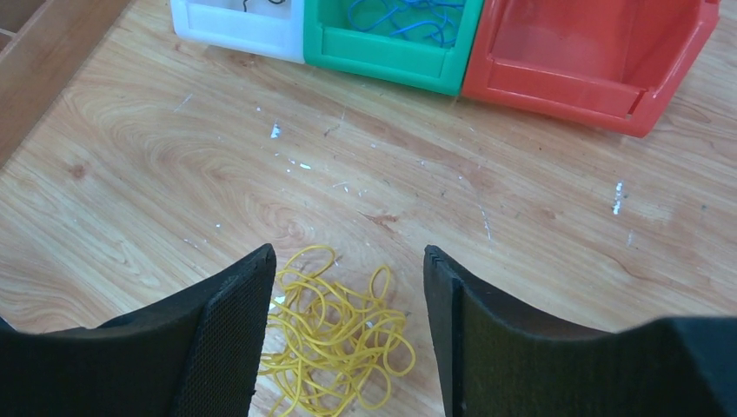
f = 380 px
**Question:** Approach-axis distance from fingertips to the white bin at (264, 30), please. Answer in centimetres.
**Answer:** about 20.6 centimetres

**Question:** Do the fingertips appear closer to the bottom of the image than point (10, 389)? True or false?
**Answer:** false

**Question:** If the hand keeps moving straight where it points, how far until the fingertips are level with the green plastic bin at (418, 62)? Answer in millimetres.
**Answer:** about 162 millimetres

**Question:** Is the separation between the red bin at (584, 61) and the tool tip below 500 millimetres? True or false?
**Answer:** true

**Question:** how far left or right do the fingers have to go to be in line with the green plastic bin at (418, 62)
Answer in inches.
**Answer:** right 1.7 inches

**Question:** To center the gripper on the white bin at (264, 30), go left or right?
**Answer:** left

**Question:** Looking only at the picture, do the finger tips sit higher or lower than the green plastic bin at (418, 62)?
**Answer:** lower

